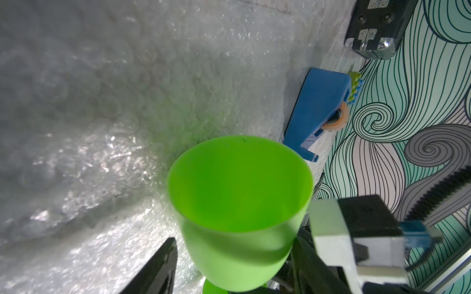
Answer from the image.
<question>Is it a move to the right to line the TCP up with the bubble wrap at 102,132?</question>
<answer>No.</answer>
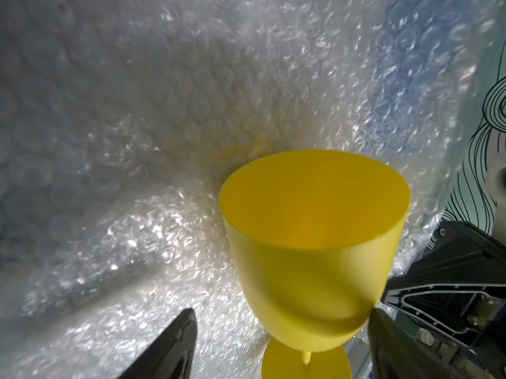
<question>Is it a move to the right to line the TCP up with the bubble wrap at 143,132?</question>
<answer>No.</answer>
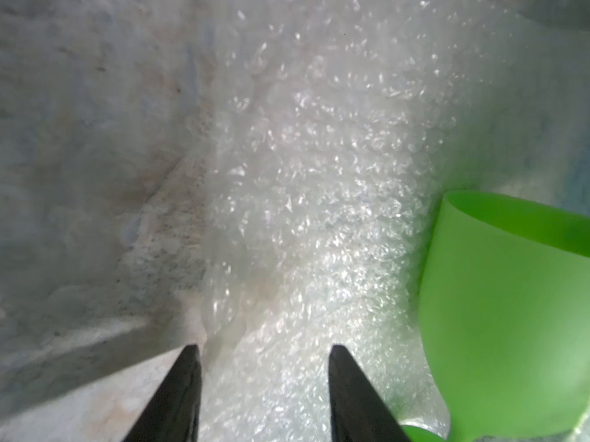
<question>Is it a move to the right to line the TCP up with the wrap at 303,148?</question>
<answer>Yes.</answer>
